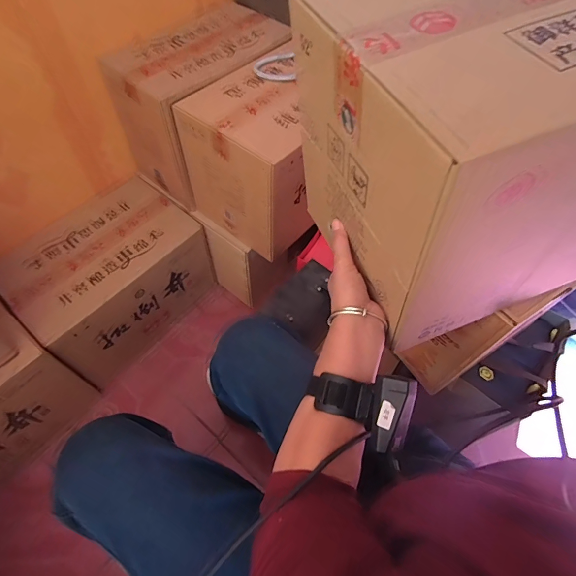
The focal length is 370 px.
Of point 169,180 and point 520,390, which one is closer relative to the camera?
point 520,390

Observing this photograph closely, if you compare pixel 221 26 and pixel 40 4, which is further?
pixel 221 26

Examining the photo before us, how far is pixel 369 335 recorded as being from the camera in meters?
0.374

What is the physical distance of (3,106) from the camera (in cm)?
72.7

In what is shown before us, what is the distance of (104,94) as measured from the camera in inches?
33.77

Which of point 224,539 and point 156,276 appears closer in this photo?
point 224,539

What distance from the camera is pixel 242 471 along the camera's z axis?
0.888 m

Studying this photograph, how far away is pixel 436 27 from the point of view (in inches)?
10.11

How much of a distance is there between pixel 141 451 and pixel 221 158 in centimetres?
53.3

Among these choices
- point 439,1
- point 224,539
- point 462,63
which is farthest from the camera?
point 224,539

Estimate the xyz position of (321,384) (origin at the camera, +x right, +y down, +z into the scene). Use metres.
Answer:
(0.032, 0.093, 0.356)

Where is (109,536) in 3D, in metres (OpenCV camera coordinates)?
(-0.204, 0.283, 0.415)

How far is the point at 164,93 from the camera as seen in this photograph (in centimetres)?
72.7

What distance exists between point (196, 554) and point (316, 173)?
45.5 cm

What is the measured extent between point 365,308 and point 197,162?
589 millimetres

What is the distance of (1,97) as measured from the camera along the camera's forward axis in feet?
2.357

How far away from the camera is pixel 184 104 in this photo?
2.340ft

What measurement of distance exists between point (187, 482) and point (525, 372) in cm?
63.1

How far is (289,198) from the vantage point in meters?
0.798

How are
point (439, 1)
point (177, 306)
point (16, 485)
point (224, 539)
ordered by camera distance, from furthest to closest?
point (177, 306) → point (16, 485) → point (224, 539) → point (439, 1)

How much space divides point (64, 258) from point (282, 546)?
0.862 m

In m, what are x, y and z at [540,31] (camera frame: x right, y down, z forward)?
(0.164, -0.167, 0.241)

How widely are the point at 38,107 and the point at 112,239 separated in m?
0.309
